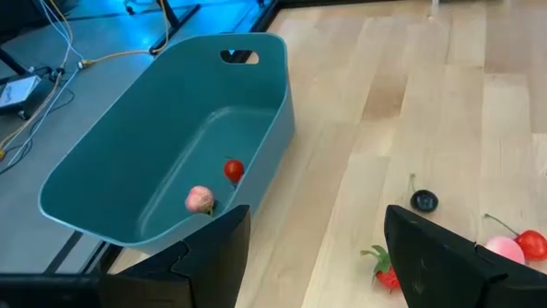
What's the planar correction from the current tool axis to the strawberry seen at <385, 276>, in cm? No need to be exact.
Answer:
Right: 7 centimeters, down: 12 centimeters
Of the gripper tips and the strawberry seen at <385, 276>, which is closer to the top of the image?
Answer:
The gripper tips
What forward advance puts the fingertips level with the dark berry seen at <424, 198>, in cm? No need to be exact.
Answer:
Approx. 17 centimeters
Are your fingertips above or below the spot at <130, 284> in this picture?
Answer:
Above
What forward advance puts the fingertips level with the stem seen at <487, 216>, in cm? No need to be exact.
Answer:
Approx. 16 centimeters
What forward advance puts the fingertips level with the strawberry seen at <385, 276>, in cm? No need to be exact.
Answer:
Approx. 11 centimeters
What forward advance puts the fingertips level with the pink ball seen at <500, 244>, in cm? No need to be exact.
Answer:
Approx. 11 centimeters
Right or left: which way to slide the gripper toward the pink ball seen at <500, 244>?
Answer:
Right
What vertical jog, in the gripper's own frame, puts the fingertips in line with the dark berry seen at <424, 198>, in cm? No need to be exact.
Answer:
Down: 7 centimeters
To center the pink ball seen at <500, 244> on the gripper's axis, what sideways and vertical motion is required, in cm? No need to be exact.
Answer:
Right: 16 centimeters, down: 8 centimeters
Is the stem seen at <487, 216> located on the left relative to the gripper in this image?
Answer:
No
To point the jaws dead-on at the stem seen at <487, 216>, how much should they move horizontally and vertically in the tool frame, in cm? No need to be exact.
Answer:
Right: 18 centimeters, down: 8 centimeters
